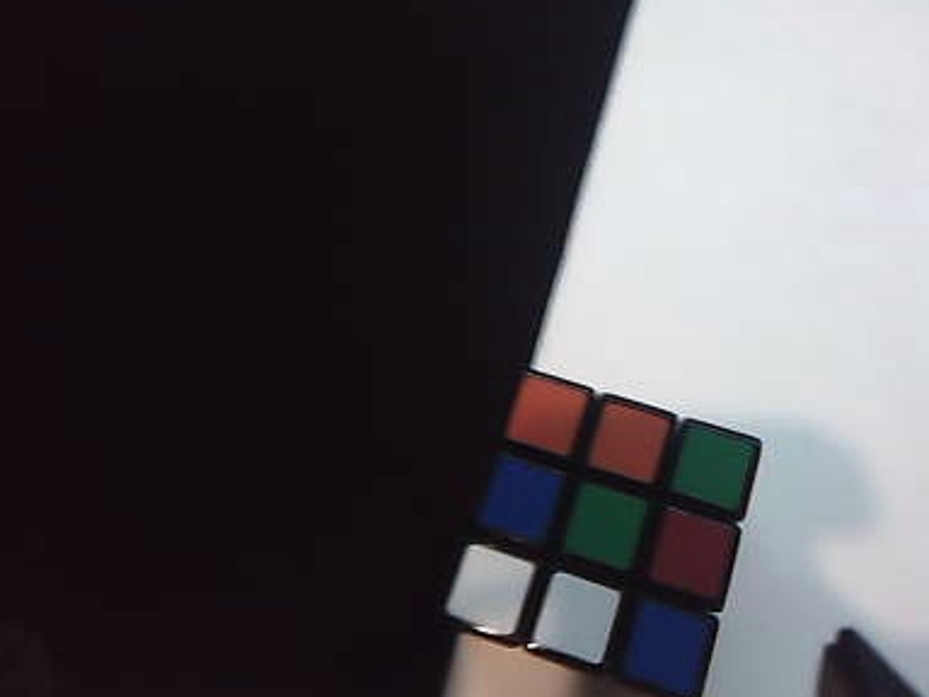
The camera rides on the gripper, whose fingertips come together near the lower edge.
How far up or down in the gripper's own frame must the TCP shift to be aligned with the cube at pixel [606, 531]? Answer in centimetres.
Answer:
Down by 10 cm
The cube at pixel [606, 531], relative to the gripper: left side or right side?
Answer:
Right
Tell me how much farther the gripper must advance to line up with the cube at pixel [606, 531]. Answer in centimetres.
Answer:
11 cm
